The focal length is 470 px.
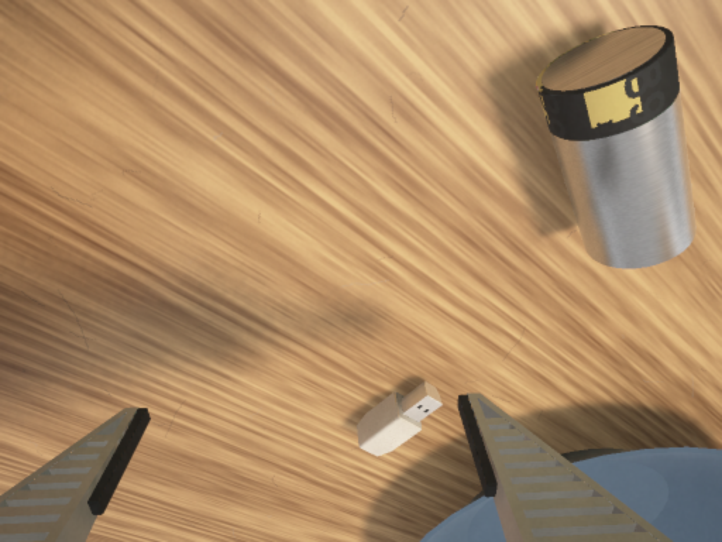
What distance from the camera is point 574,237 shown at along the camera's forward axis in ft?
0.456

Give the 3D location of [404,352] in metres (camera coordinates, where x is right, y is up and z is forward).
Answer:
(0.015, -0.028, 0.160)

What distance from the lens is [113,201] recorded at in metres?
0.120

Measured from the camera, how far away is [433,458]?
0.198 m

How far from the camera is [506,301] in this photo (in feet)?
0.496

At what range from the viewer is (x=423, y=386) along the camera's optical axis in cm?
16.3

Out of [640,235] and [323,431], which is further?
[323,431]

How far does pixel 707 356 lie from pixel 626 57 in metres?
0.136

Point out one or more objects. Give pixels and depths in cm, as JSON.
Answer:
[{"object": "plate", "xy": [638, 480], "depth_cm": 21.5}, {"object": "plug", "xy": [396, 419], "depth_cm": 16.2}, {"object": "battery", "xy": [622, 144], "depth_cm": 9.6}]

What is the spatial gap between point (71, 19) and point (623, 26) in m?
0.121

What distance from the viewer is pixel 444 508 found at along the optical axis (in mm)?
223

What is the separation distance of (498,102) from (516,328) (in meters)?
0.078

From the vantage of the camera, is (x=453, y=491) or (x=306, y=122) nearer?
(x=306, y=122)

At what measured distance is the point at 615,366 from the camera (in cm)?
17.4

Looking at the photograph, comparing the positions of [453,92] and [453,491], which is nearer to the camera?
[453,92]

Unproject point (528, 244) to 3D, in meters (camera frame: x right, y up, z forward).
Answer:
(0.050, 0.008, 0.139)

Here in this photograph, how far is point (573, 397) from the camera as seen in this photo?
7.19 inches
